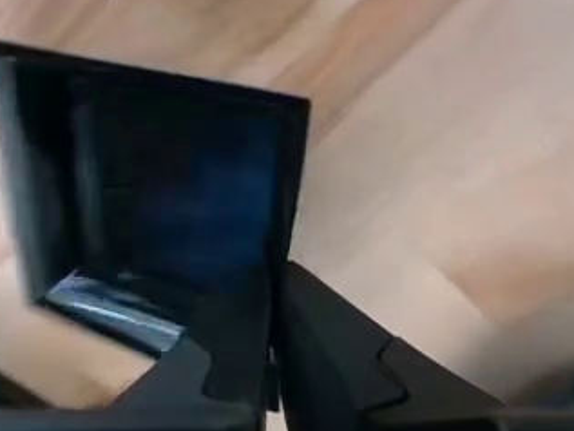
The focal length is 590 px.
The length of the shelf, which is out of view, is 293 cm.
**Hey, which is nearer the camera, pixel x=343, y=401 or pixel x=91, y=134?**
Pixel x=343, y=401.

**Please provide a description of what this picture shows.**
The picture is a blurred view of black gripper fingers at a dark, angular, box-like object with a bluish sheen, set against a light brown wood-patterned surface.

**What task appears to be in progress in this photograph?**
The gripper appears to be handling a dark, box-like object above a wood-patterned surface.

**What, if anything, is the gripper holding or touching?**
The gripper appears to be holding or touching the edge of a dark, box-like object.

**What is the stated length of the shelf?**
The stated length of the shelf is 293 cm.

**I'm wondering how far the spot at pixel x=156, y=212 is from pixel x=268, y=229. I need it in inches.**
About 1.0 inches.

